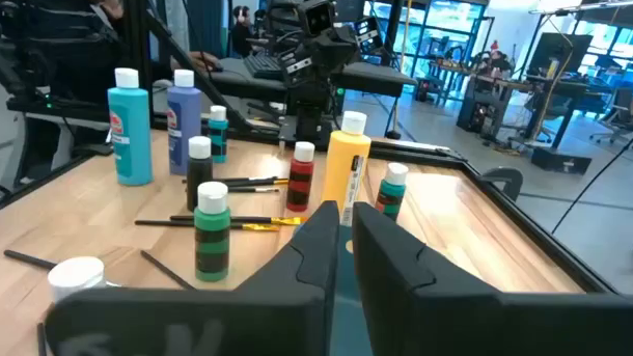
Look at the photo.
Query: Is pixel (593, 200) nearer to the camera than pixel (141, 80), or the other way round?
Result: Pixel (141, 80).
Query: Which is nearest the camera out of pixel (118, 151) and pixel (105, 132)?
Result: Pixel (118, 151).
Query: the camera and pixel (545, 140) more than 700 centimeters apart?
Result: No.
